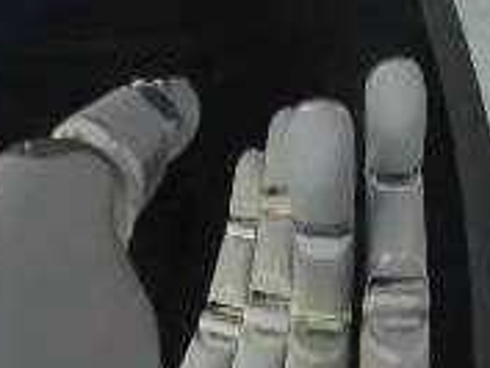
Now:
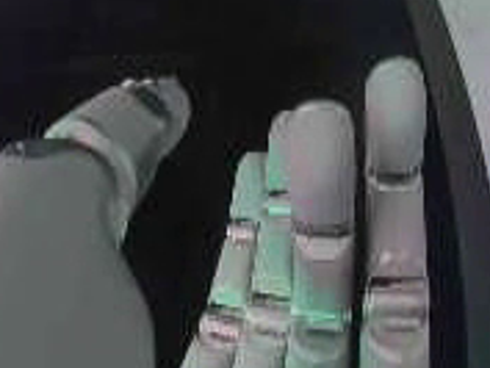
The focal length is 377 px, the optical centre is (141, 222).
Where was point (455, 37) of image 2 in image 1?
[464, 20]
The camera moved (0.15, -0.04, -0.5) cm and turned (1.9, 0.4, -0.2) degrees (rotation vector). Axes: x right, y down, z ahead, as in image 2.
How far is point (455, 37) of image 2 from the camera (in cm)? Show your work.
Match in image 1: (464, 20)
Lens distortion: too large to triangulate
Depth by eye ≈ 26.4 cm
